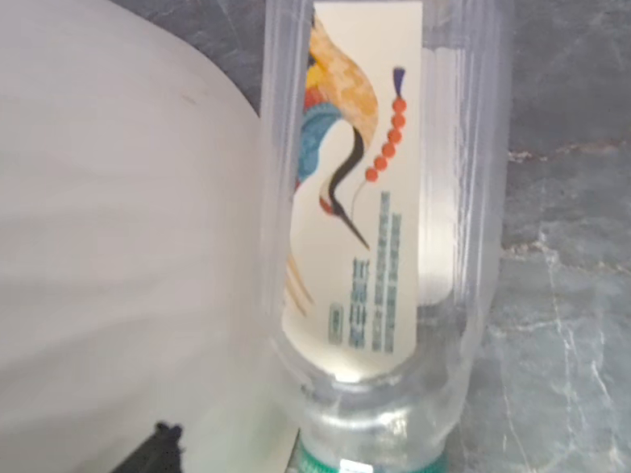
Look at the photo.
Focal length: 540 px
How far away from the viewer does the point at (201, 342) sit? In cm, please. 13.9 centimeters
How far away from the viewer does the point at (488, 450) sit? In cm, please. 16.9 centimeters
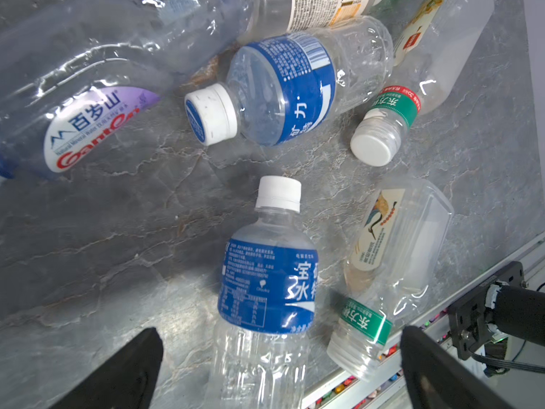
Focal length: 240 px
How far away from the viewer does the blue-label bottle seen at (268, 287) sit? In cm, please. 13.8 centimeters
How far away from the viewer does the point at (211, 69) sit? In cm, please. 18.6 centimeters
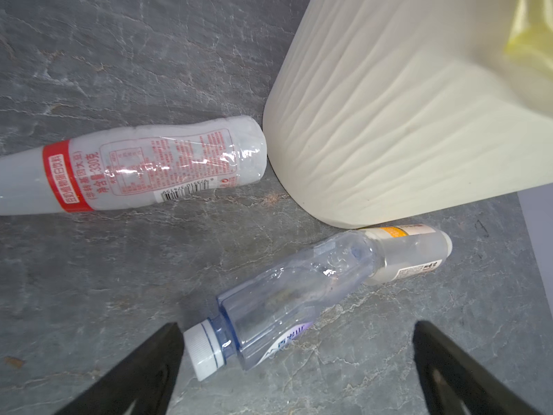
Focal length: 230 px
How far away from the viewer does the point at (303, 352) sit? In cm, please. 22.8 centimeters
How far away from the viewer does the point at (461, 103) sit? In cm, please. 11.1 centimeters
